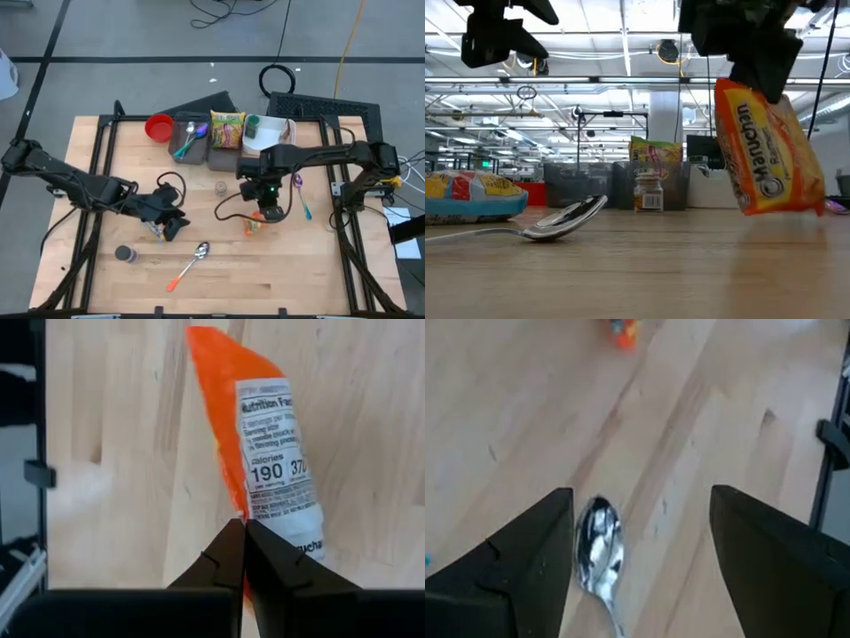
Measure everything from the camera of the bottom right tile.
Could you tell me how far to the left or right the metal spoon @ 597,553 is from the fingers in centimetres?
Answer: 1.2 cm to the left.
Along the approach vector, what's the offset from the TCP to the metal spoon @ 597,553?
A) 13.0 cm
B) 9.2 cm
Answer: A
